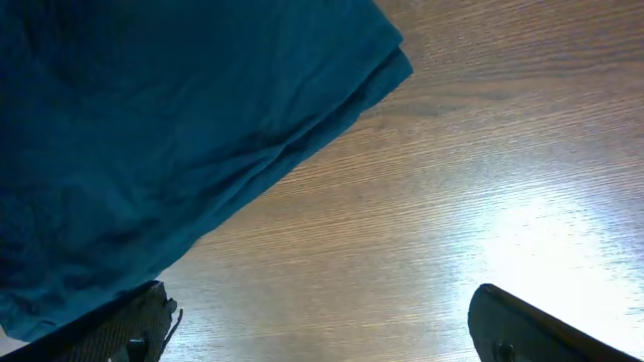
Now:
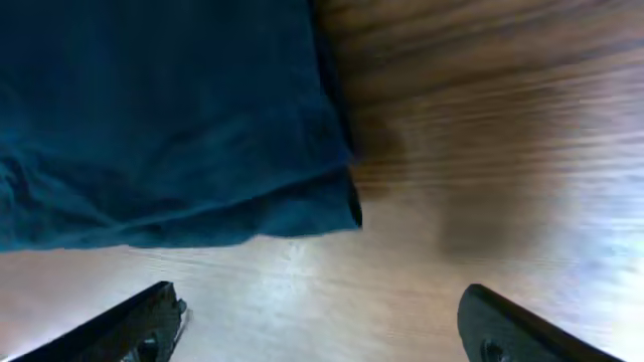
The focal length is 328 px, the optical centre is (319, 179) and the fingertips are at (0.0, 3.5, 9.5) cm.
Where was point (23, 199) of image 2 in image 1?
[48, 231]
